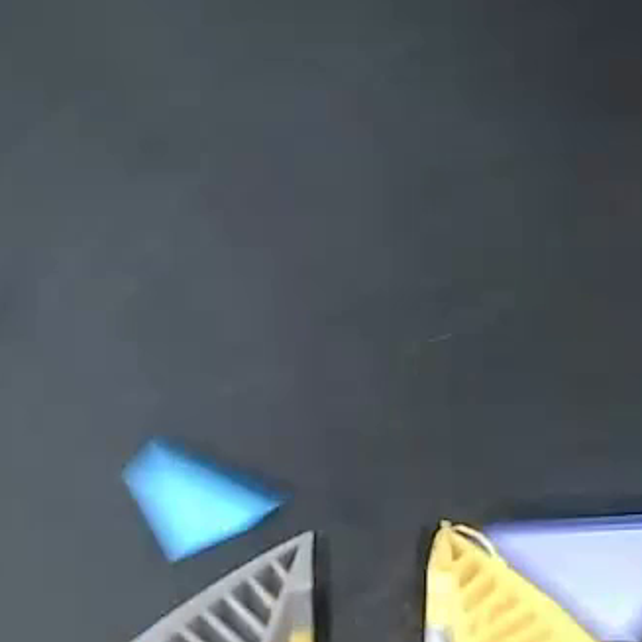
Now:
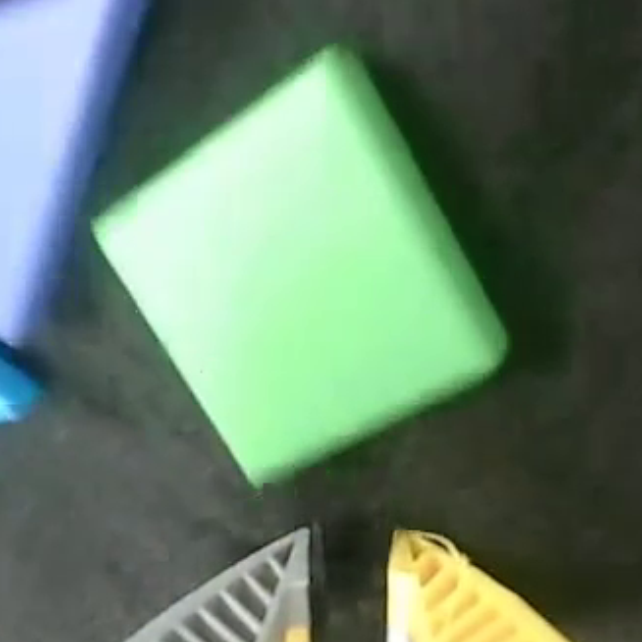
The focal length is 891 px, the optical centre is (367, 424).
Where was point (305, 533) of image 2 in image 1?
on the gripper
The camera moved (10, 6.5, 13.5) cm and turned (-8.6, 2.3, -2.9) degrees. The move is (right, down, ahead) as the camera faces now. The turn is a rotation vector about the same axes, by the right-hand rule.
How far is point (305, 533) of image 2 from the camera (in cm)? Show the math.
In image 1: it moves with the camera, so can't triangulate
Depth by eye ≈ 12.7 cm
